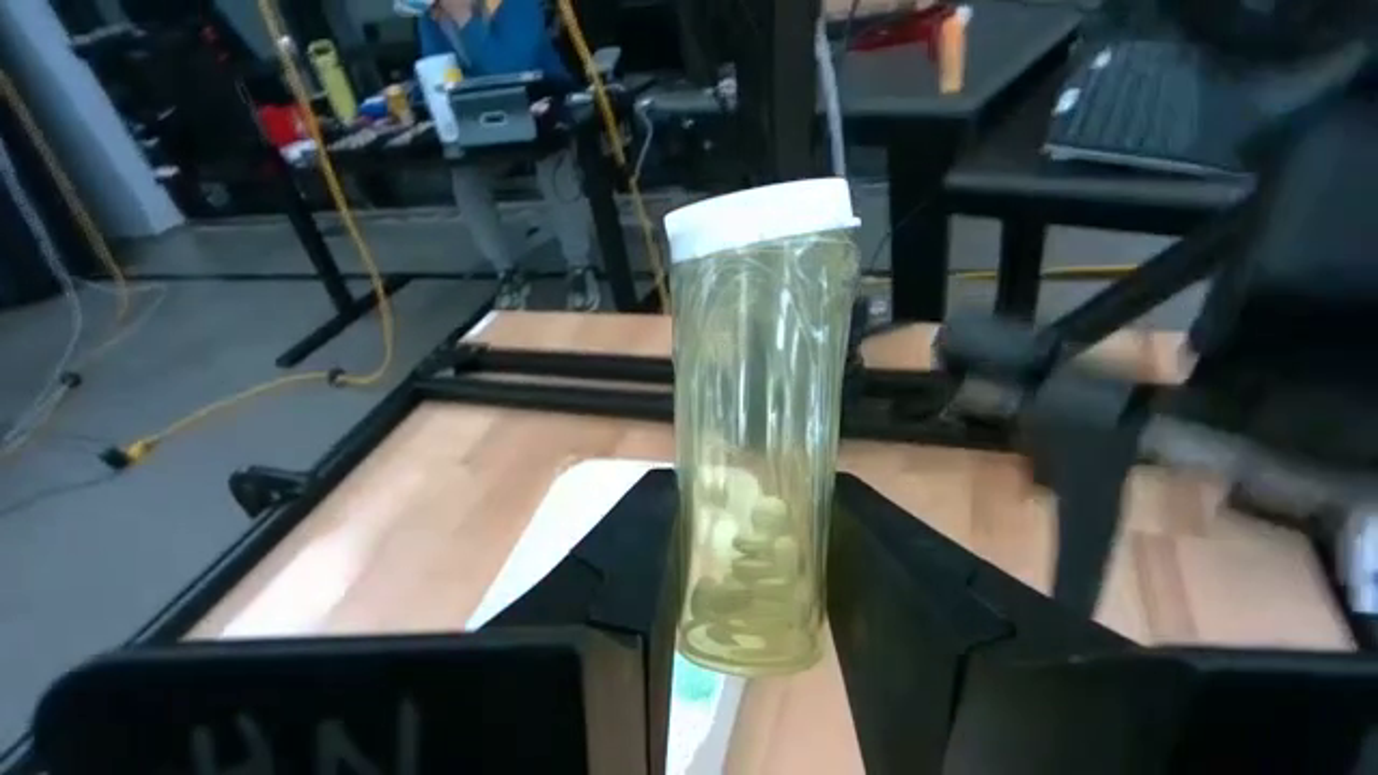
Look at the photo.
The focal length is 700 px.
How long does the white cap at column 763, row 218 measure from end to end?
2.5 cm
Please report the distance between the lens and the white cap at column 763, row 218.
9.1 cm
